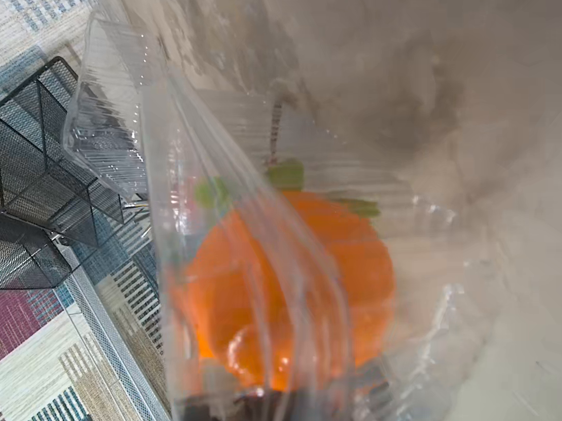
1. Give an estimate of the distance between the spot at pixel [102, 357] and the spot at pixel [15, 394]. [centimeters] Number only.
20.6
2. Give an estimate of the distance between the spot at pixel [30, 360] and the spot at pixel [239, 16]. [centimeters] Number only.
88.1
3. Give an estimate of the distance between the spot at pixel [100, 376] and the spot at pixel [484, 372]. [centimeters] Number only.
78.4
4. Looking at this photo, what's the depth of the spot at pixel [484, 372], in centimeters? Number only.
19.5
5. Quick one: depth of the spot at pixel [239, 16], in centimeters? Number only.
16.3
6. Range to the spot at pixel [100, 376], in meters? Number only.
0.730
